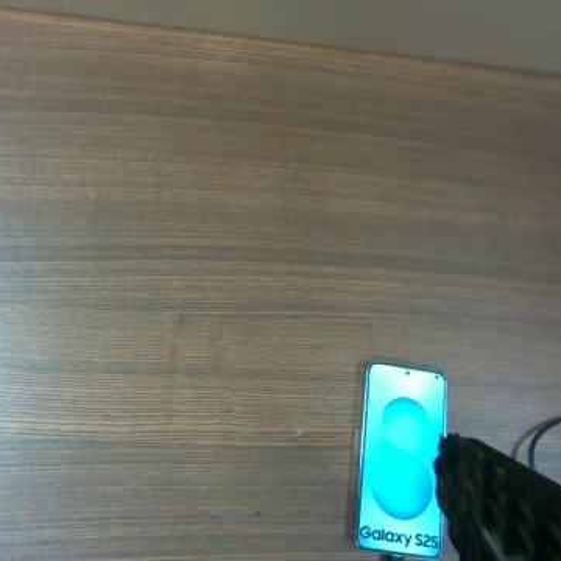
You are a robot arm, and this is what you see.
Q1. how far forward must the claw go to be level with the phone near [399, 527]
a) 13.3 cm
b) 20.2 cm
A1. b

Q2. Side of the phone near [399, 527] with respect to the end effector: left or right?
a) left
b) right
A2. b

